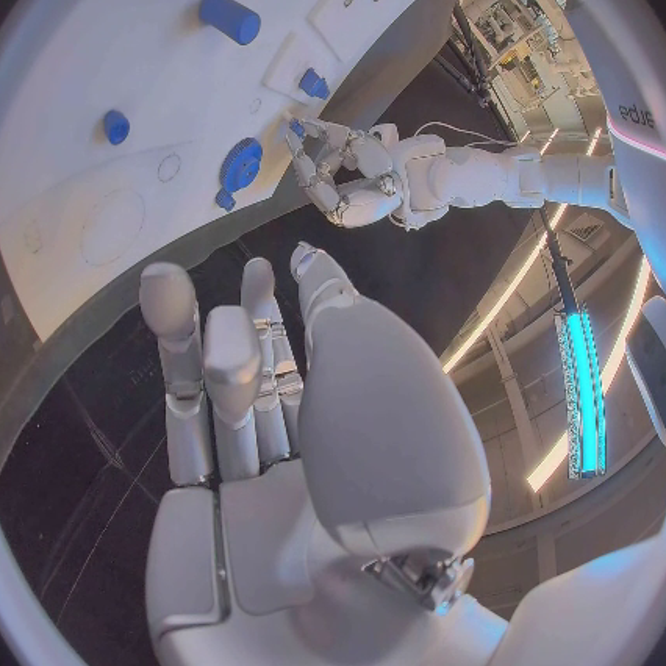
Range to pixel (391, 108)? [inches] around 20.7 inches
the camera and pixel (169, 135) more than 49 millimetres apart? yes
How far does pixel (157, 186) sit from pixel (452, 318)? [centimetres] around 134.6 centimetres
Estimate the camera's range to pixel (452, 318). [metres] around 1.150 metres
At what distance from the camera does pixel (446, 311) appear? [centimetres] around 112.9 centimetres
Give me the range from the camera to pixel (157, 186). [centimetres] around 12.9 centimetres
